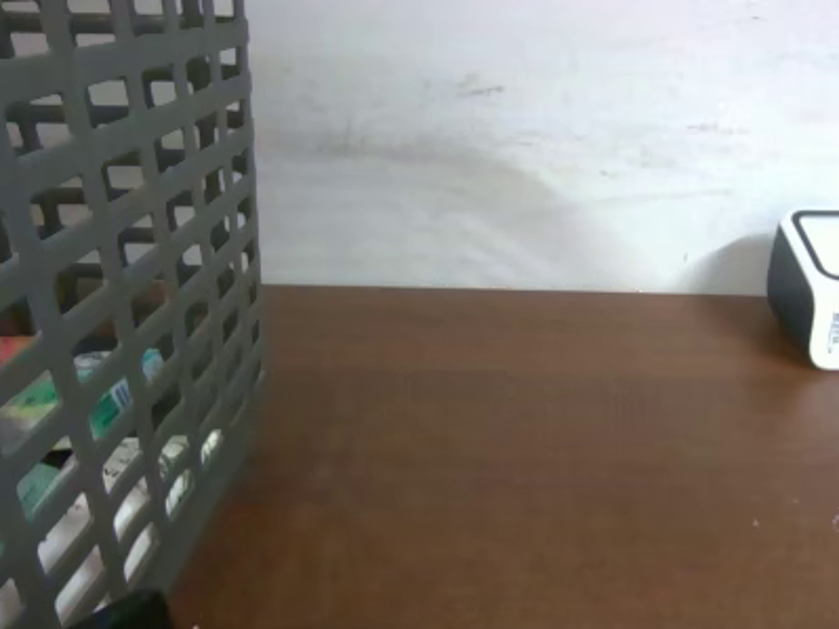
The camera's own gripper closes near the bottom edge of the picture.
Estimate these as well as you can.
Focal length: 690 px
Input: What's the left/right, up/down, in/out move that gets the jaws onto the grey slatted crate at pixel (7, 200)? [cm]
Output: left 13.5, up 3.6 and forward 11.1
